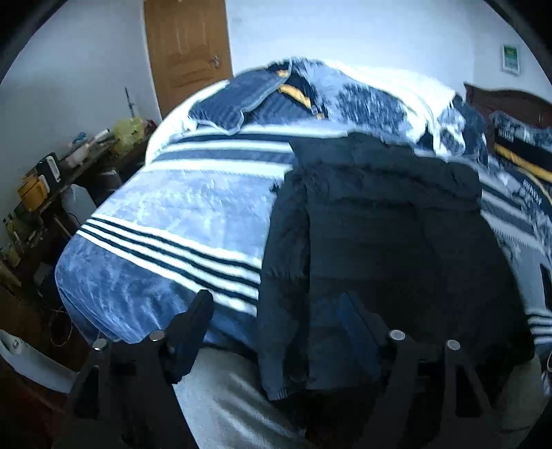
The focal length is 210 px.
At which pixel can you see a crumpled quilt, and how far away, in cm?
[362,100], 72.9 cm

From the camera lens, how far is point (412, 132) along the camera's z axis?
691 millimetres

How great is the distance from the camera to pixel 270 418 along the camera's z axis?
0.145 meters

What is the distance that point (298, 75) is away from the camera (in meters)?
0.802

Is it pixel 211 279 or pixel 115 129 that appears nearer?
pixel 211 279

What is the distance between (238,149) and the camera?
2.117ft

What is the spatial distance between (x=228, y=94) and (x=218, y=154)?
0.402 meters

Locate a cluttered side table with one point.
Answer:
(51, 172)

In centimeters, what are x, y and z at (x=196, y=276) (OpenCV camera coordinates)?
(-12.1, 5.9, 30.8)

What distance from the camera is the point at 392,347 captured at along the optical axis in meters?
0.065

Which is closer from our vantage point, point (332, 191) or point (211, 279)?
point (211, 279)

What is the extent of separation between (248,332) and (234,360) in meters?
0.047

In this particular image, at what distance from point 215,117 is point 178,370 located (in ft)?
3.147

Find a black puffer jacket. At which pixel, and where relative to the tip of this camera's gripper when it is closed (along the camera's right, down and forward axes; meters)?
(379, 225), offset (0.167, -0.056, 0.180)

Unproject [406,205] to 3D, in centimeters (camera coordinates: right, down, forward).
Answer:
(24.8, -6.2, 34.3)

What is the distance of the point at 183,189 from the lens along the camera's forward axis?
0.491 metres

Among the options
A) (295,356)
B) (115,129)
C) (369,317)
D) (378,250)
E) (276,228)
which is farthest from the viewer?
(115,129)

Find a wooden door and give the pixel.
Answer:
(186, 51)

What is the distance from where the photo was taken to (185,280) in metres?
0.301

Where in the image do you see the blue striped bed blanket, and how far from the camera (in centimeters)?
(189, 207), 43.3 centimeters

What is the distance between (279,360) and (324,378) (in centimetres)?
5.5

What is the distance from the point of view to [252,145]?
66.3 cm
